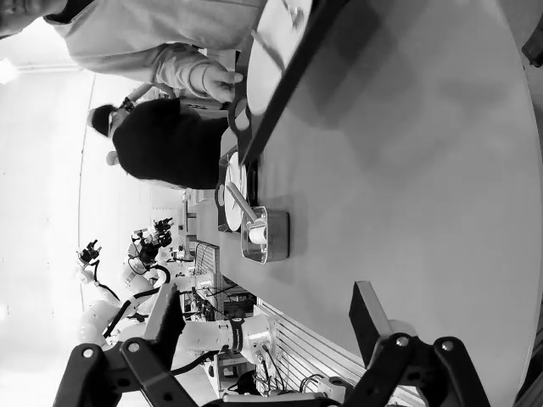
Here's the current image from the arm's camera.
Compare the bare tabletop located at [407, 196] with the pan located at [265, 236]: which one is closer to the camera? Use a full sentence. Measured from the camera, the closer of the bare tabletop located at [407, 196] and the pan located at [265, 236] is the bare tabletop.
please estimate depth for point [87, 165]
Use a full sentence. The depth of point [87, 165] is 165.2 inches.
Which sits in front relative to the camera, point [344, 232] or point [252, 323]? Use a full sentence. Between point [344, 232] and point [252, 323], the one closer to the camera is point [344, 232].
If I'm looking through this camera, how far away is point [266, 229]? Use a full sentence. Seen from the camera, point [266, 229] lies at a depth of 24.7 inches.
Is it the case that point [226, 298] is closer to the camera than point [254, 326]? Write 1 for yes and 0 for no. 0
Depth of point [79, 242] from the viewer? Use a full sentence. From the viewpoint of this photo, point [79, 242] is 159.8 inches away.
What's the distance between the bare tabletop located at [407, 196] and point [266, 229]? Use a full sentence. The direct distance between the bare tabletop located at [407, 196] and point [266, 229] works out to 12.9 inches.
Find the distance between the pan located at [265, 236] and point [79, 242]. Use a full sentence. distance from the pan located at [265, 236] to point [79, 242] is roughly 177.8 inches
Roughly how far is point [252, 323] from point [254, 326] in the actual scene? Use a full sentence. Point [254, 326] lies at a distance from point [252, 323] of about 0.6 inches.
